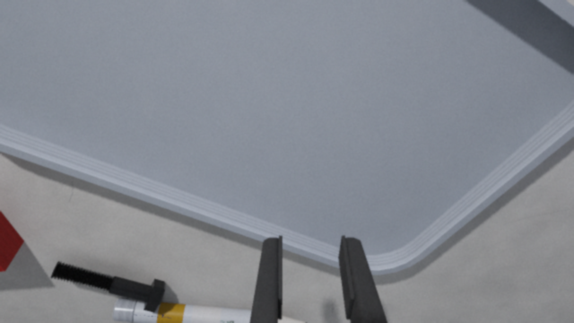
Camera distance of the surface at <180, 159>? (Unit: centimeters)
Its depth is about 17.5 cm.
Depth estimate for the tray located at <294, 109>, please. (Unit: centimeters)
Its depth is about 16.0 cm.
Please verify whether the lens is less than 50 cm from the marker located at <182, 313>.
Yep
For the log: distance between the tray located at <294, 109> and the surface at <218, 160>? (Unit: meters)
My estimate is 0.042 m.
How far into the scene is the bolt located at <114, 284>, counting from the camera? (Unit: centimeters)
I'd estimate 22.2 cm.
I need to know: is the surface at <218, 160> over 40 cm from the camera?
Nope
